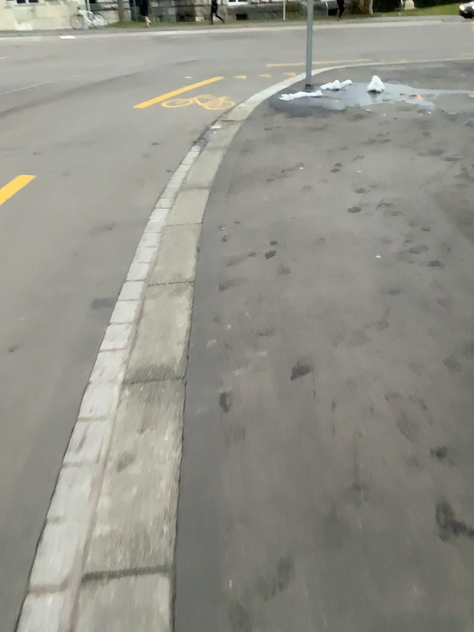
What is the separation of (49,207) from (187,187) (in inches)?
41.1

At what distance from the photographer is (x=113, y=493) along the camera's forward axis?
1.64 metres

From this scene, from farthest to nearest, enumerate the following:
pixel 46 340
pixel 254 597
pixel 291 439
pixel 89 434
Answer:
pixel 46 340 → pixel 89 434 → pixel 291 439 → pixel 254 597

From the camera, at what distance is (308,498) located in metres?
1.56

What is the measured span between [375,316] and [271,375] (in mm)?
633

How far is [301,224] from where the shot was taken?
333 centimetres

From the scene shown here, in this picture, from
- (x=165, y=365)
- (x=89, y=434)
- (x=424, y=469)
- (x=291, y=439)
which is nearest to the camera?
(x=424, y=469)

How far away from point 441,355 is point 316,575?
111 centimetres

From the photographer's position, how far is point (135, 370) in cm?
215

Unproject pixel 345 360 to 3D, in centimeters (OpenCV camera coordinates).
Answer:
(45, 21, 212)

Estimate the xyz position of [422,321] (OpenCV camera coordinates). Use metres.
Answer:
(0.83, 0.05, 2.34)

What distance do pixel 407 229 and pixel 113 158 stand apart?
2891 mm

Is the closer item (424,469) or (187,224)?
(424,469)

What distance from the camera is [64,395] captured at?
207 cm

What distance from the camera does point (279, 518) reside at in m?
1.51

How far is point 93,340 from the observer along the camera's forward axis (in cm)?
238

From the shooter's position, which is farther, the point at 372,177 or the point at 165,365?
the point at 372,177

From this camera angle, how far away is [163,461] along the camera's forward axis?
1722mm

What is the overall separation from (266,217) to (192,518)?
2320 millimetres

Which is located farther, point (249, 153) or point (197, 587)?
point (249, 153)

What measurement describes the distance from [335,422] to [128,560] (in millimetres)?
813

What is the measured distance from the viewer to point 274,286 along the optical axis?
2660 millimetres

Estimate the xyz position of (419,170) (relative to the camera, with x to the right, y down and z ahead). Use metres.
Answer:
(1.48, -1.12, 4.20)
